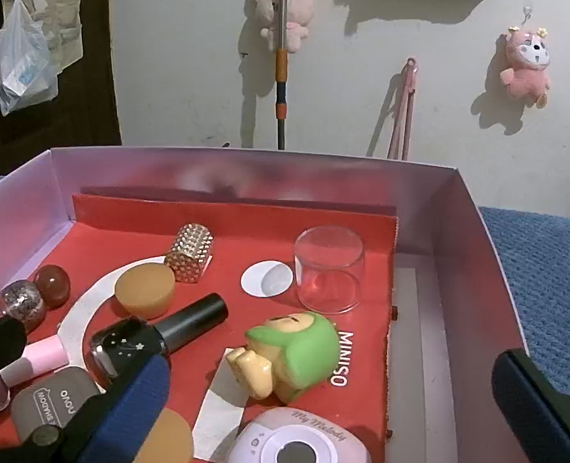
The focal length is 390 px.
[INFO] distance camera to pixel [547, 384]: 7.4cm
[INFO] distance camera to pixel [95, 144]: 130.1cm
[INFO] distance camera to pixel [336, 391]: 17.0cm
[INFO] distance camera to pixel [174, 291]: 23.5cm
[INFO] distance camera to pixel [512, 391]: 8.4cm
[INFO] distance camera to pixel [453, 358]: 17.5cm
